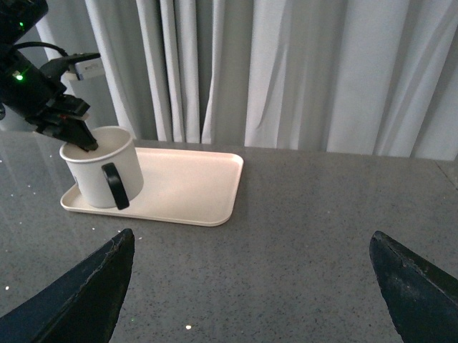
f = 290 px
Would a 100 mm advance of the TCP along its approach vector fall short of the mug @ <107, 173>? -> yes
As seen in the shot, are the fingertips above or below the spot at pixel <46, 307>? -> above
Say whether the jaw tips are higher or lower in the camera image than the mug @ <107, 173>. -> lower
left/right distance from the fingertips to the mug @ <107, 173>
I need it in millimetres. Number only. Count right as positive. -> -179
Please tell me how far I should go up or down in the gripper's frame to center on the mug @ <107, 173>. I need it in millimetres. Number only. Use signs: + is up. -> -128
